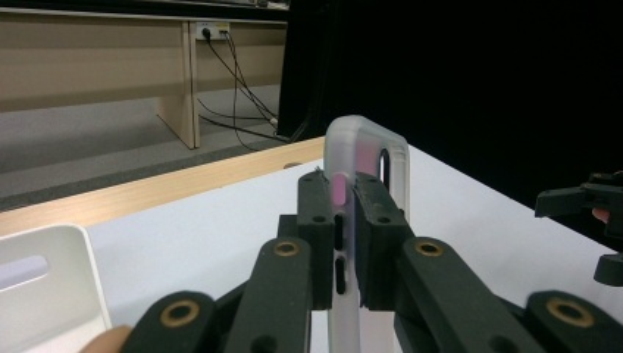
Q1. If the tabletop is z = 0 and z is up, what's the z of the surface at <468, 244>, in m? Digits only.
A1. 0.000

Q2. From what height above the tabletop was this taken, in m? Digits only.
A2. 0.268

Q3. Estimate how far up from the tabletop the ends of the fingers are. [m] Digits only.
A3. 0.203

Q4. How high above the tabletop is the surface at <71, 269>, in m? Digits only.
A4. 0.057

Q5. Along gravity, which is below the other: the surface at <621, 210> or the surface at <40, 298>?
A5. surface at <40, 298>

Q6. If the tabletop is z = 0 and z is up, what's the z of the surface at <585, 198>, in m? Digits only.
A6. 0.139

